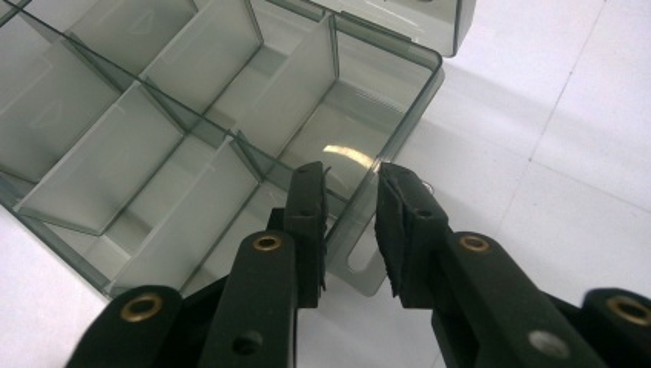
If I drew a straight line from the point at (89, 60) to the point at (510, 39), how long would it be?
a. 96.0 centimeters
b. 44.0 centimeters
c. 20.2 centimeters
c
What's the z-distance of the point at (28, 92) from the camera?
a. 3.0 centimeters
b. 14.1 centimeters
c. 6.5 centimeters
b
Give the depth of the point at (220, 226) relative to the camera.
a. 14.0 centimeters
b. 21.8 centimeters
a
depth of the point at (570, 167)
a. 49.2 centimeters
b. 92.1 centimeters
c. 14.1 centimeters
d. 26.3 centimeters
c
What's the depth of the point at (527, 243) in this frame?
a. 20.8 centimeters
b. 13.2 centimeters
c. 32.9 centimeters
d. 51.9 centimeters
b
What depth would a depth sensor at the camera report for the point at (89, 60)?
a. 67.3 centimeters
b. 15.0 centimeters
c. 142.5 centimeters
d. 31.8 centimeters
b
